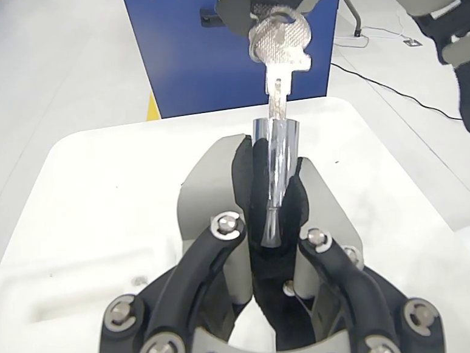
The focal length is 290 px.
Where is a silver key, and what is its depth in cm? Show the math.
Pixel: (280, 39)
Edges: (280, 6), (280, 118)
Span in pixels = 118 - 6 = 112 px
Actual span ≈ 4.8 cm
Depth = focal length · actual span / span in pixels = 290 · 4.8 / 112 = 12.4 cm
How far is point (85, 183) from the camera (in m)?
0.46
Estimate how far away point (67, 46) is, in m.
2.36
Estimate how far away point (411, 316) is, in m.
0.07
